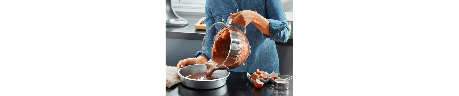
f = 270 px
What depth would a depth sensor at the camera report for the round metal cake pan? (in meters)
1.21 m
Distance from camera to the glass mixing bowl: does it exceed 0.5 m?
Yep
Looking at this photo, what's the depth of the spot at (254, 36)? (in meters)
1.69 m
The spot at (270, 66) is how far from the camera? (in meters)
1.77 m
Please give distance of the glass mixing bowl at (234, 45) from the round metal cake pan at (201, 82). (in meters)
0.22 m
